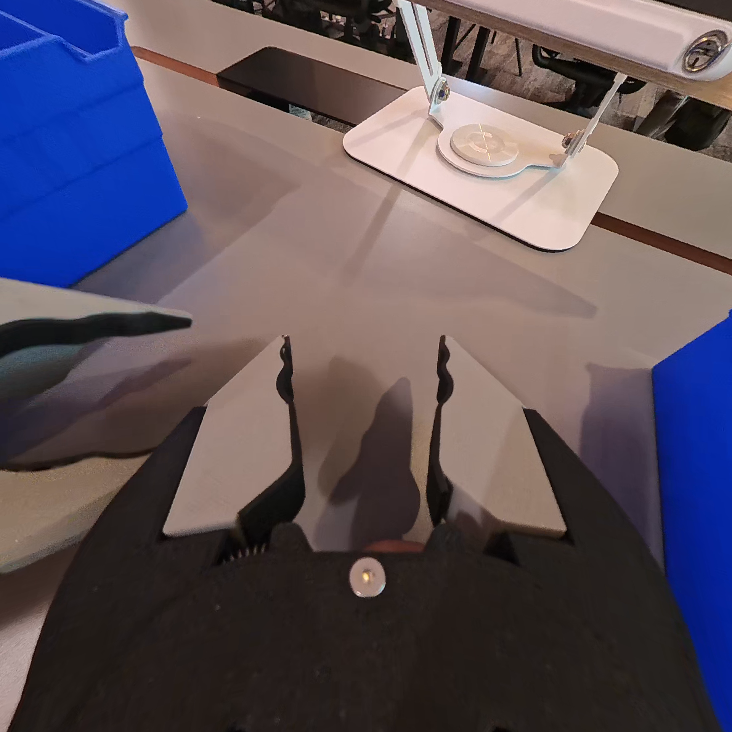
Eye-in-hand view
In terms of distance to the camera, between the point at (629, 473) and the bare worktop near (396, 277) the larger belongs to the bare worktop near (396, 277).
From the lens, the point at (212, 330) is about nineteen centimetres away.
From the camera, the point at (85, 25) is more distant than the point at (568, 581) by eleven centimetres.
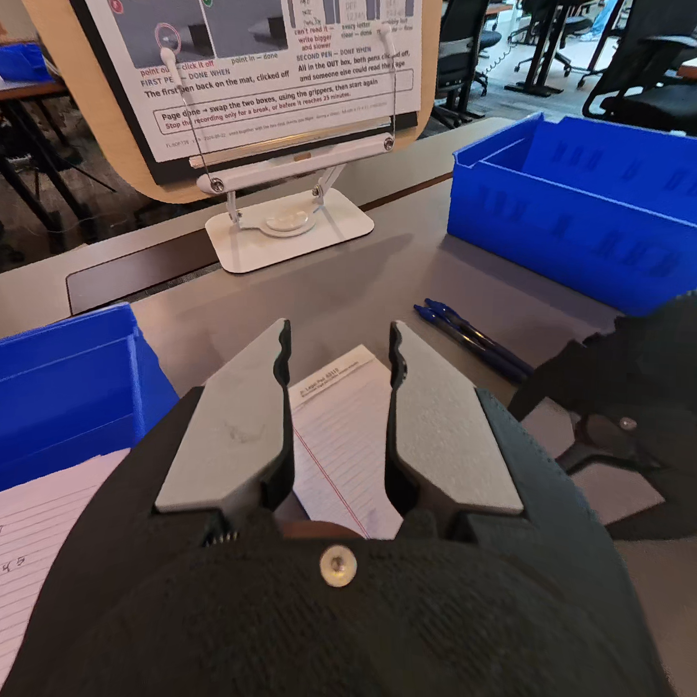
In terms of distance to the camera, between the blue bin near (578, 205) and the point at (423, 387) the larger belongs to the blue bin near (578, 205).
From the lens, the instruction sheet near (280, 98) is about twenty-nine centimetres away.
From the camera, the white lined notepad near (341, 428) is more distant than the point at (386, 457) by eighteen centimetres.
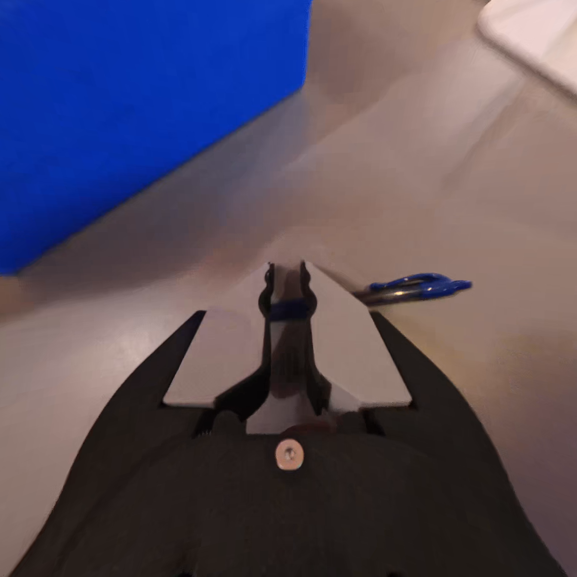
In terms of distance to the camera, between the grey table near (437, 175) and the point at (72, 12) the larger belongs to the grey table near (437, 175).
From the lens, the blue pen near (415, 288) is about fifteen centimetres away.
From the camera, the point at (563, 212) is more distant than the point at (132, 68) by three centimetres.
